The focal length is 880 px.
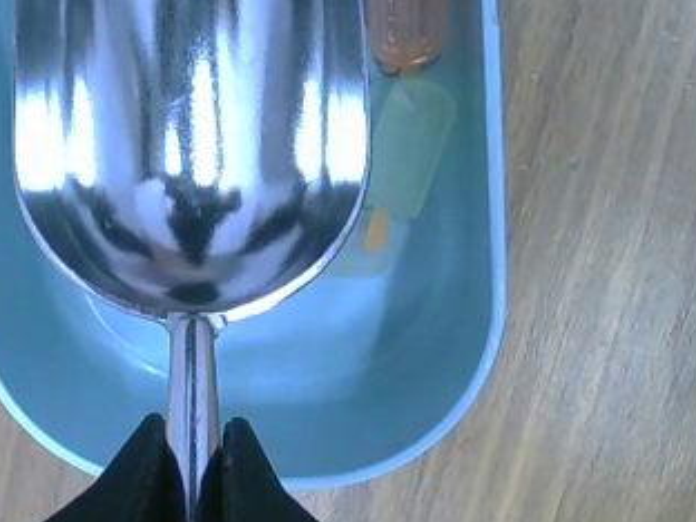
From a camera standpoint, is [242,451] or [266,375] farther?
[266,375]

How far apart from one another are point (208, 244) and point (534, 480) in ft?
0.407

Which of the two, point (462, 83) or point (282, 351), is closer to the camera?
point (462, 83)

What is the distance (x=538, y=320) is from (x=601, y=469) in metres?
0.041

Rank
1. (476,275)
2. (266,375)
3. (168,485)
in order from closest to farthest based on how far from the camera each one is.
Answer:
1. (168,485)
2. (476,275)
3. (266,375)

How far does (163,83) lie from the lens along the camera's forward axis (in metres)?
0.120

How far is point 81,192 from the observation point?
123mm

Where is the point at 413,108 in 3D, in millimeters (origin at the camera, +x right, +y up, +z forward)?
(13, 31, 187)

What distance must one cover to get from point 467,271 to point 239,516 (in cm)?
9.3

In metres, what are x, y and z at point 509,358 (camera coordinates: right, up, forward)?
(0.037, -0.023, 0.207)

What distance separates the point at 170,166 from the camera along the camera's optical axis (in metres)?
0.121

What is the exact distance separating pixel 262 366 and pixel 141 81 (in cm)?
9.6

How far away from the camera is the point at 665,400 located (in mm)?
208

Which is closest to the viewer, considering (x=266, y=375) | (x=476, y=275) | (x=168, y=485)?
(x=168, y=485)

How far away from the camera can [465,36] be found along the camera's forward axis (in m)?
0.174

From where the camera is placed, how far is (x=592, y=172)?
197 millimetres

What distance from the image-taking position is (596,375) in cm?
20.7

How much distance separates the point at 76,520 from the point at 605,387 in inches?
5.71

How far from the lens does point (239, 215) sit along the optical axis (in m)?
0.123

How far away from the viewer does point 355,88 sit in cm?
12.8

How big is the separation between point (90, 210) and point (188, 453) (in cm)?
3.7

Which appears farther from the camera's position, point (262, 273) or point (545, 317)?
point (545, 317)

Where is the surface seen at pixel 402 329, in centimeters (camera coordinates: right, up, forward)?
(1.2, -1.5, 19.8)
